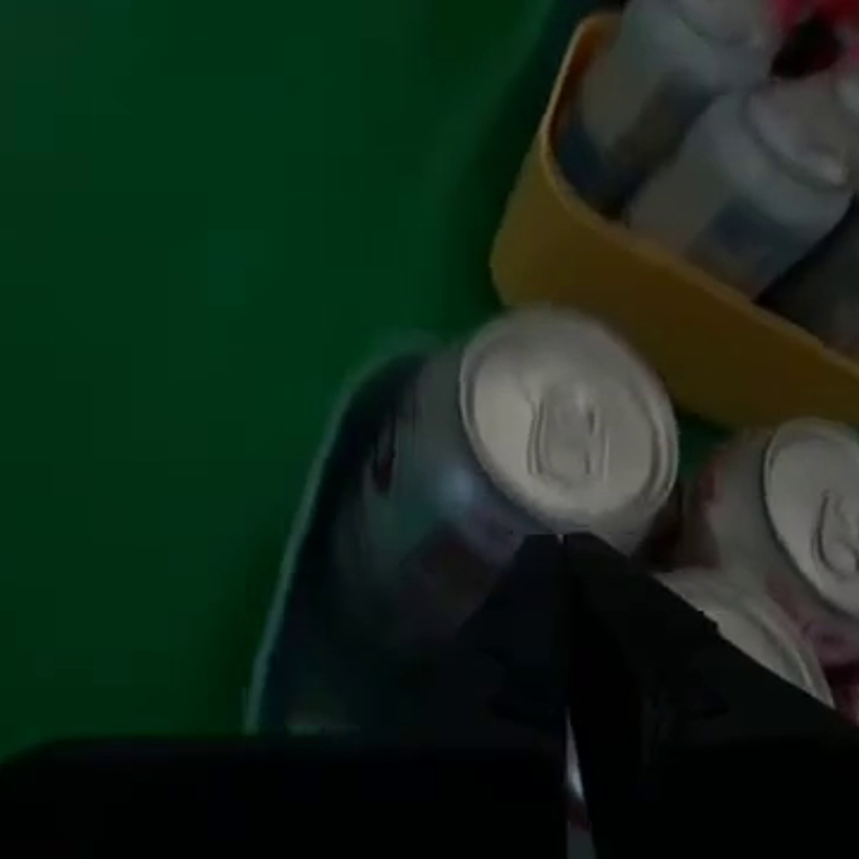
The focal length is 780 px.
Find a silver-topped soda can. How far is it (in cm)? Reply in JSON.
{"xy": [526, 449], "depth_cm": 17.3}
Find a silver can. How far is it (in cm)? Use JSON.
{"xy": [690, 51], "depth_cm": 28.8}
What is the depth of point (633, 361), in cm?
19.9
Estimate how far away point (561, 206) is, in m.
0.290
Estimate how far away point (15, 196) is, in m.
0.278
